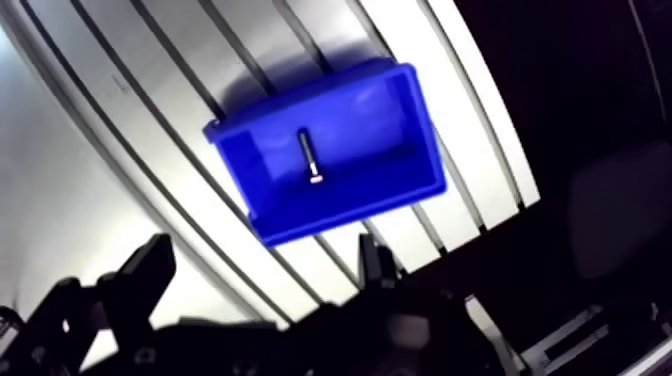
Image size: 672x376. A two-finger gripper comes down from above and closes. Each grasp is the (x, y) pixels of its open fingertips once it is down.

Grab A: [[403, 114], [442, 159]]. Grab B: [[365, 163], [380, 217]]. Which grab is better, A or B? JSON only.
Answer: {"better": "B", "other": "finger_hits_object"}

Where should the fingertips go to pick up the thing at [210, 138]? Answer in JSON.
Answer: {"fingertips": [[293, 153], [322, 139]]}

